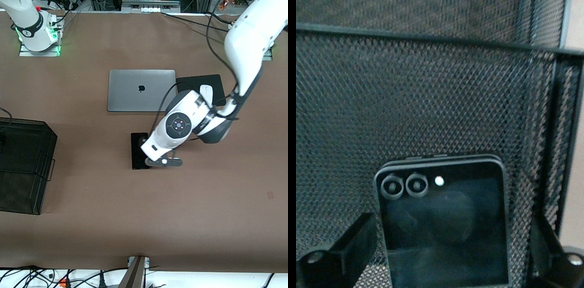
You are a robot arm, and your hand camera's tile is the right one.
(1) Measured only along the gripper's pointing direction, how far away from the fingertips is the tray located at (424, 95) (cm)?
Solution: Approx. 10.1 centimetres.
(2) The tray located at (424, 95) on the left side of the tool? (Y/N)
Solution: Y
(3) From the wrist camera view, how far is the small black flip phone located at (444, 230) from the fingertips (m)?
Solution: The gap is 0.011 metres.
